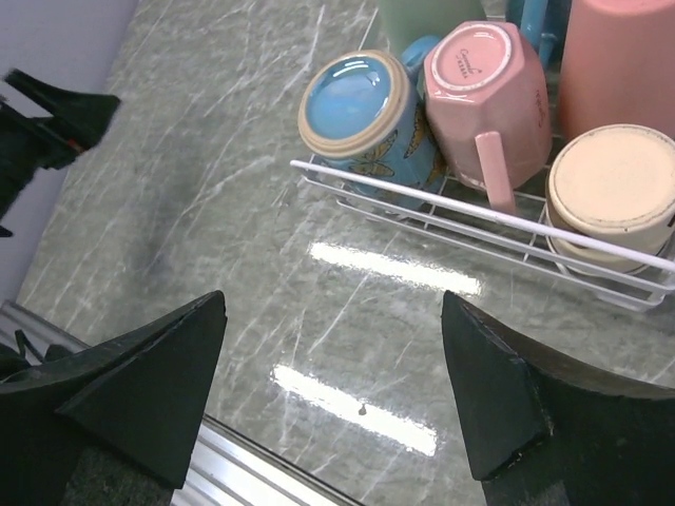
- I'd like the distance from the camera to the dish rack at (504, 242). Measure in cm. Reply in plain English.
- Relative to the camera, the dish rack at (504, 242) sits at a depth of 33.4 centimetres.
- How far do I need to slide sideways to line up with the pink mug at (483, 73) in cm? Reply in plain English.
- The horizontal offset in the image from the tool tip to the pink mug at (483, 73) is 8.6 centimetres to the right.
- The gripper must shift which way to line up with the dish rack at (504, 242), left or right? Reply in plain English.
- To bring the tool in line with the dish rack at (504, 242), nudge it right.
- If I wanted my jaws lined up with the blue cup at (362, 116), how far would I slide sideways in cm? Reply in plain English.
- Taken left-right from the claw, the blue cup at (362, 116) is located 1.5 centimetres to the right.
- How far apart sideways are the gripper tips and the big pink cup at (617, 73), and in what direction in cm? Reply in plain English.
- Compared with the fingertips, the big pink cup at (617, 73) sits off to the side by 15.6 centimetres to the right.
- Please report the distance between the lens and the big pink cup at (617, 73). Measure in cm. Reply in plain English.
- The distance from the camera to the big pink cup at (617, 73) comes out to 22.8 centimetres.
